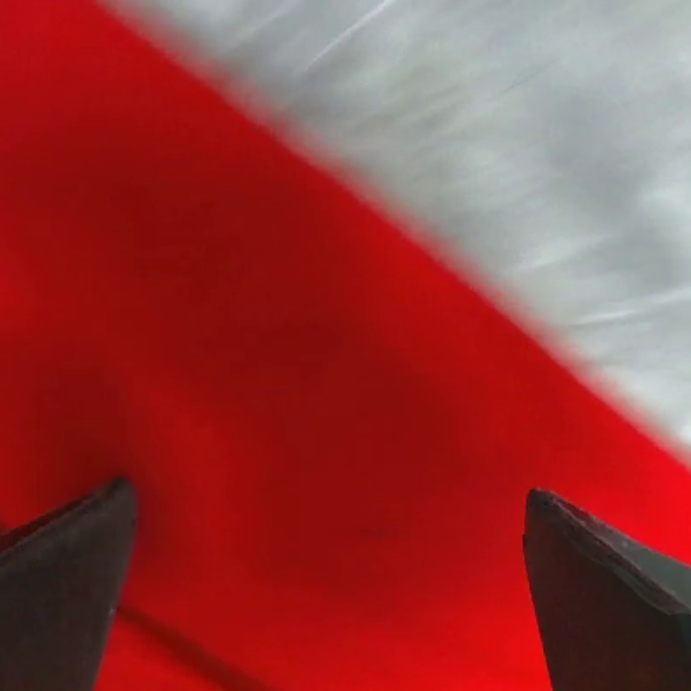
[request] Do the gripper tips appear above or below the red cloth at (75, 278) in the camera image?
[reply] below
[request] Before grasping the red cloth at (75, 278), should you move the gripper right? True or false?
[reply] false
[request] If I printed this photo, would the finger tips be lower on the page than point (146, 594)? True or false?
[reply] false
